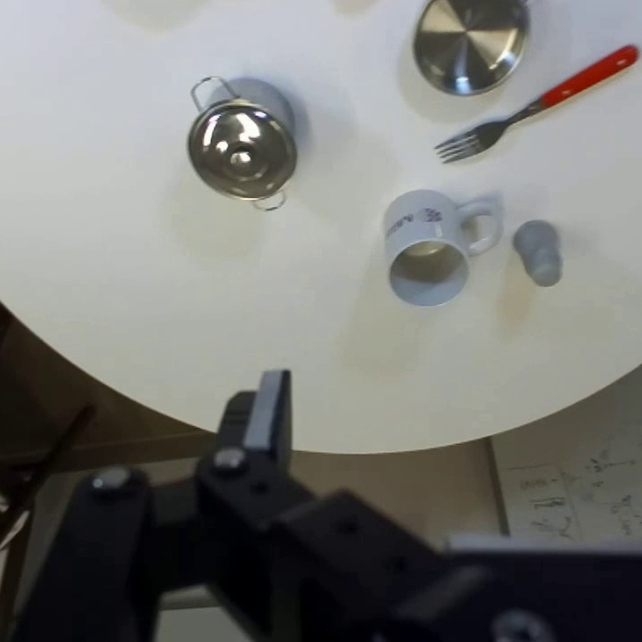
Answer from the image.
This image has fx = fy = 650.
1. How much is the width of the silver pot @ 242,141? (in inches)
3.6 in
